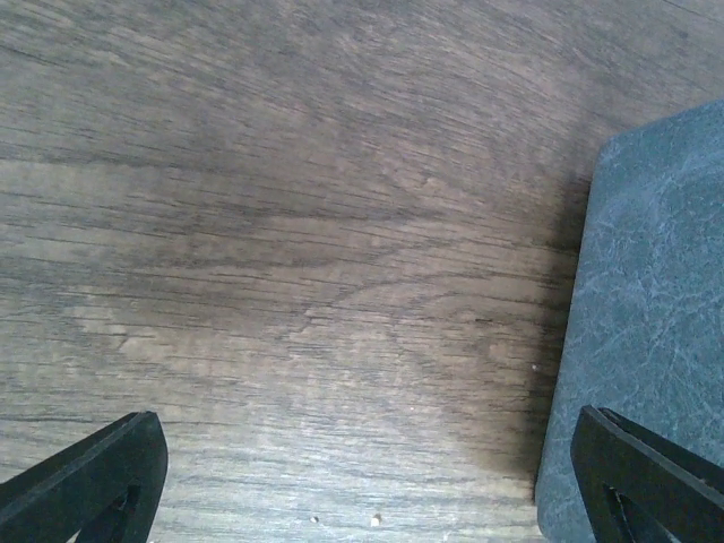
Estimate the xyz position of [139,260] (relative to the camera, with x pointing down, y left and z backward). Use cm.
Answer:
(-0.5, 7.6, -14.8)

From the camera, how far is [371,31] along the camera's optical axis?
17.6 centimetres

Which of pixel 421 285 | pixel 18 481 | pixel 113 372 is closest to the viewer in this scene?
pixel 18 481

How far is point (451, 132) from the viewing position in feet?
0.61

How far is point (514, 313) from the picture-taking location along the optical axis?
0.629ft

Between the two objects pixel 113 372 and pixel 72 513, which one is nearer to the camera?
pixel 72 513

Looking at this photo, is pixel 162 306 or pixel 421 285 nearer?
pixel 162 306

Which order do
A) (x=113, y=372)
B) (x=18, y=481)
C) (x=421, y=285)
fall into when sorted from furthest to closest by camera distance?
(x=421, y=285) > (x=113, y=372) > (x=18, y=481)

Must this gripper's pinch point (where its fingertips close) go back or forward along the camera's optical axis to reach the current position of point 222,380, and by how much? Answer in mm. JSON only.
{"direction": "forward", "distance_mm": 60}

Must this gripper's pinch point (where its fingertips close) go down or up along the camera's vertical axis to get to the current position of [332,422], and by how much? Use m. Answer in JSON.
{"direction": "down", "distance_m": 0.020}

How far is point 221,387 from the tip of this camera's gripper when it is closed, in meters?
0.08

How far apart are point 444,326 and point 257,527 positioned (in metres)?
0.10

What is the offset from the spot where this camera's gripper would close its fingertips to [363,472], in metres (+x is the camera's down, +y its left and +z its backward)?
(0.041, 0.002, -0.074)

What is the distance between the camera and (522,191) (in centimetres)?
19.5

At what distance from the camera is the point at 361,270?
17.1 cm

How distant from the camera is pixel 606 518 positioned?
82 millimetres

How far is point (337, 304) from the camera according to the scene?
16.8 centimetres

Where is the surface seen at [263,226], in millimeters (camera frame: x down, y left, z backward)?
(-18, 37, -160)

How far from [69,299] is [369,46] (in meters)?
0.14

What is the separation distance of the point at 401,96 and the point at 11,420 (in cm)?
17.6

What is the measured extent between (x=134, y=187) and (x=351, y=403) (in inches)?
4.28

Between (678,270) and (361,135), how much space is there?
0.12 metres

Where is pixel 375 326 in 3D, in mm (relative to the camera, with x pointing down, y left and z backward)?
(20, -3, -173)

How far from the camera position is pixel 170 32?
15.3 cm

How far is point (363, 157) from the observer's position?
0.17m

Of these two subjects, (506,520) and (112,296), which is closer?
(112,296)

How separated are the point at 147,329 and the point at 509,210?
150mm
